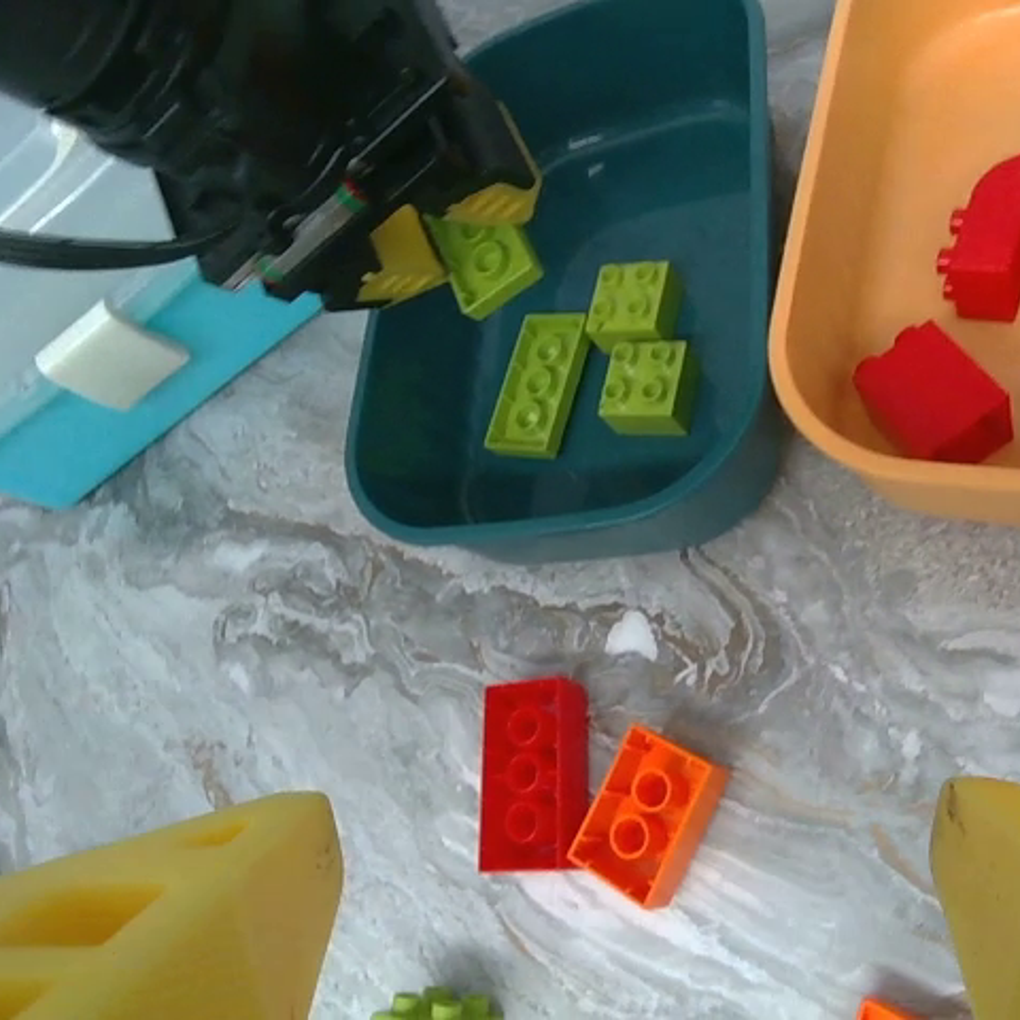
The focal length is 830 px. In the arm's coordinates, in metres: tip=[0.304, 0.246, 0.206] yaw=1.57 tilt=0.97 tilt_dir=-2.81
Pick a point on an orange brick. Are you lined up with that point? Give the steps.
Orange brick: at (642, 819)
Spot straight below the gripper: (902, 875)
Offset right in the image ≈ -0.073 m
Offset up in the image ≈ 0.019 m
Image right, in the arm's axes = (cos(yaw), sin(yaw)) = (cos(1.57), sin(1.57)) = (0.001, 1.000)
Image up, in the arm's axes = (-sin(yaw), cos(yaw)) = (-1.000, 0.001)
Move = offset right × image right + offset up × image up = -0.073 × (0.001, 1.000) + 0.019 × (-1.000, 0.001) = (-0.019, -0.073) m
New position = tip + move = (0.304, 0.246) + (-0.019, -0.073) = (0.285, 0.173) m
Length of the move = √((-0.019)² + (-0.073)²) = 0.075 m
Lined up (within 0.02 m)? 0.075 ≥ 0.02, so no
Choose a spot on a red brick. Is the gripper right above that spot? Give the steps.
Red brick: at (536, 774)
Spot straight below the gripper: (902, 875)
Offset right in the image ≈ -0.117 m
Offset up in the image ≈ 0.036 m
Image right, in the arm's axes = (cos(yaw), sin(yaw)) = (cos(1.57), sin(1.57)) = (0.001, 1.000)
Image up, in the arm's axes = (-sin(yaw), cos(yaw)) = (-1.000, 0.001)
Move = offset right × image right + offset up × image up = -0.117 × (0.001, 1.000) + 0.036 × (-1.000, 0.001) = (-0.036, -0.117) m
New position = tip + move = (0.304, 0.246) + (-0.036, -0.117) = (0.268, 0.129) m
Length of the move = √((-0.036)² + (-0.117)²) = 0.122 m
Lined up (within 0.02 m)? 0.122 ≥ 0.02, so no
